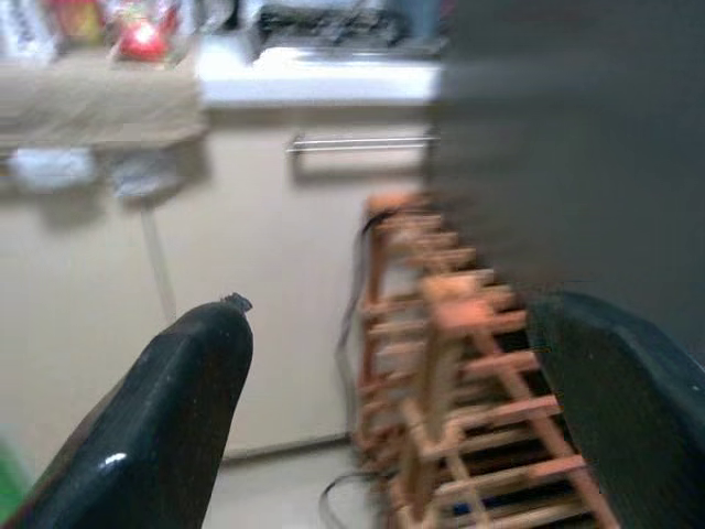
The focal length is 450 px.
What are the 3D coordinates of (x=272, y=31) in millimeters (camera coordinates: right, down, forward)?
(-132, -371, 702)

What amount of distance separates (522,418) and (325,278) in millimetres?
406

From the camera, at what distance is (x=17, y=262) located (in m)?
0.558

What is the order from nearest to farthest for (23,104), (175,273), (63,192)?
1. (23,104)
2. (63,192)
3. (175,273)

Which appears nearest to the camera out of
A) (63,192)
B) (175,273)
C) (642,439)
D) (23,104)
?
(642,439)

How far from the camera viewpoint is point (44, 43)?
477 millimetres

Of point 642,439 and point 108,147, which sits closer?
point 642,439

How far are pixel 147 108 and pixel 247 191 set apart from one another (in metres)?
0.152

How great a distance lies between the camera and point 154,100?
18.78 inches

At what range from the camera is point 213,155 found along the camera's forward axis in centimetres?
54.9

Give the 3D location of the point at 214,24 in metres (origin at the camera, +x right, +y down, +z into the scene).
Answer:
(-0.270, -0.458, 0.843)

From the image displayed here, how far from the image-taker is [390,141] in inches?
23.29

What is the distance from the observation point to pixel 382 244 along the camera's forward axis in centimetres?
64.5

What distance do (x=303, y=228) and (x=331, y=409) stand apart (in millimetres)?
407

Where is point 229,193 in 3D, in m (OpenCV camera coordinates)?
(-0.164, -0.094, 0.579)

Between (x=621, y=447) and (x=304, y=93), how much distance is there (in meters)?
0.523

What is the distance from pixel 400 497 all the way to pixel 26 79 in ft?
2.184

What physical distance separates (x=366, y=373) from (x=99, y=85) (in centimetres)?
58.2

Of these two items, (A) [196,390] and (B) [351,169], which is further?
(B) [351,169]

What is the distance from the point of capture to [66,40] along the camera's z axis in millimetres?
552

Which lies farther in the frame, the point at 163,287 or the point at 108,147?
the point at 163,287

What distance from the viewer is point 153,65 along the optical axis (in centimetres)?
48.4

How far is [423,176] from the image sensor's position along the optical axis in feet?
2.074
